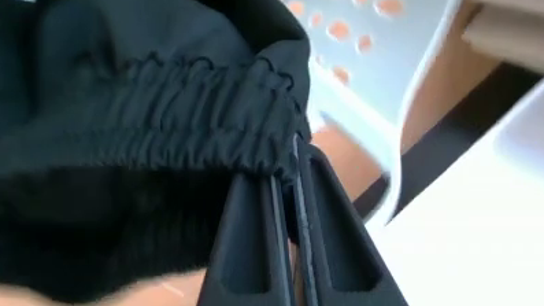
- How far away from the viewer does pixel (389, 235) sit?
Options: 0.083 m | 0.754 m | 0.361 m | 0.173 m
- 0.754 m
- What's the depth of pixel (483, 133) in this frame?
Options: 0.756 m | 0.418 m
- 0.756 m
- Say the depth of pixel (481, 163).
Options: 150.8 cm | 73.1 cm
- 73.1 cm
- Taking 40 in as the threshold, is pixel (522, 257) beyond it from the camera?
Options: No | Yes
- No
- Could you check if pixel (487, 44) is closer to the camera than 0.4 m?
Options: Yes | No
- No
